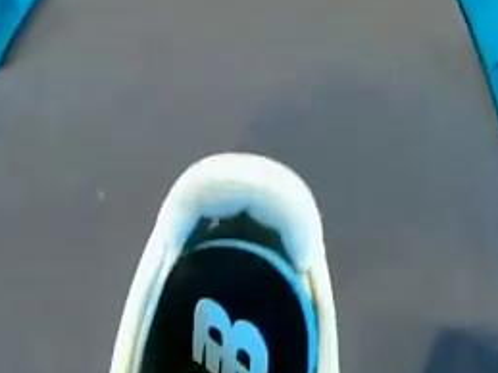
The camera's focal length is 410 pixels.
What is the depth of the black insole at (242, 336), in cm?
13.5
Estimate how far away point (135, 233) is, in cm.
22.4
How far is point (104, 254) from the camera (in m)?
0.219
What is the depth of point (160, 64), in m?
0.260
